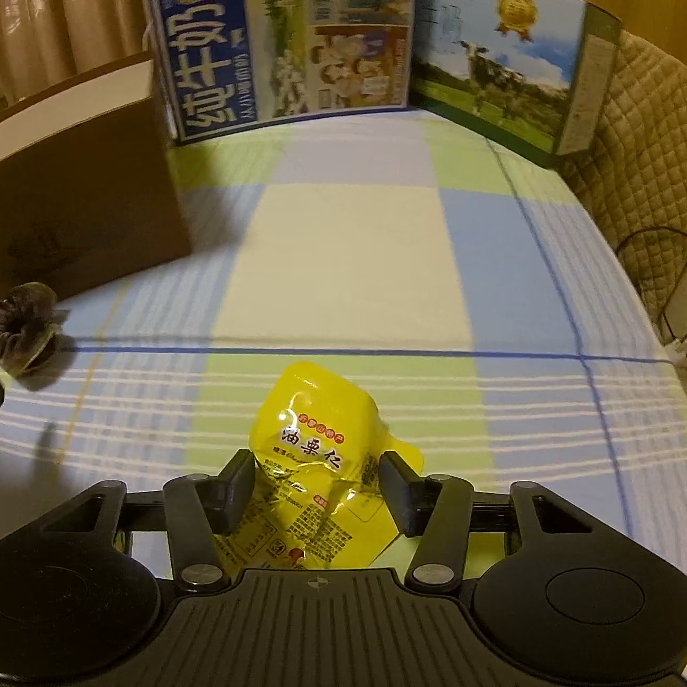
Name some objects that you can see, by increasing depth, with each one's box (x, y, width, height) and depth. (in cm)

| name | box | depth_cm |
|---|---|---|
| yellow snack packet | [217, 362, 206, 213] | 13.5 |
| blue milk carton box | [147, 0, 266, 143] | 31.2 |

